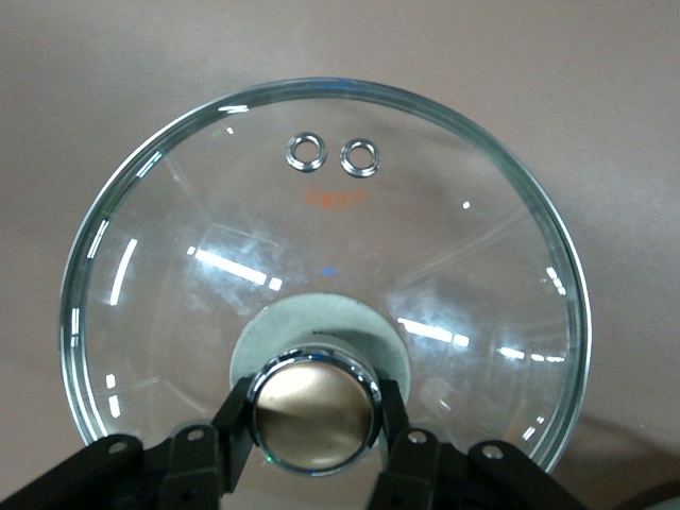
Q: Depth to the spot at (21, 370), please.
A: I'd say 33.9 centimetres.
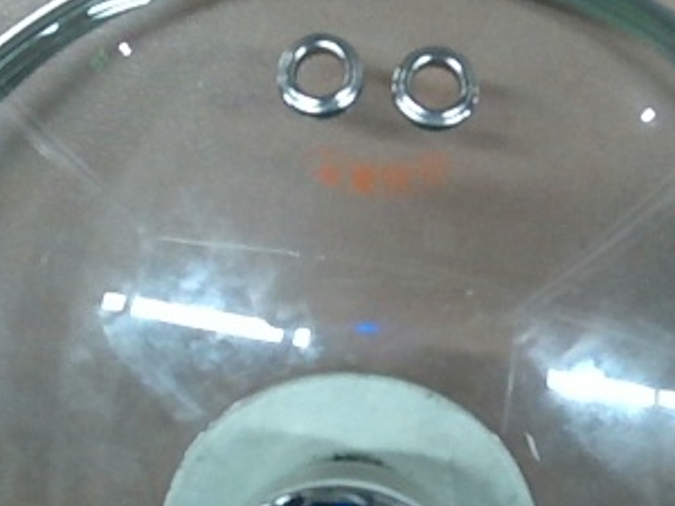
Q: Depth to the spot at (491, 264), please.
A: I'd say 19.1 centimetres.
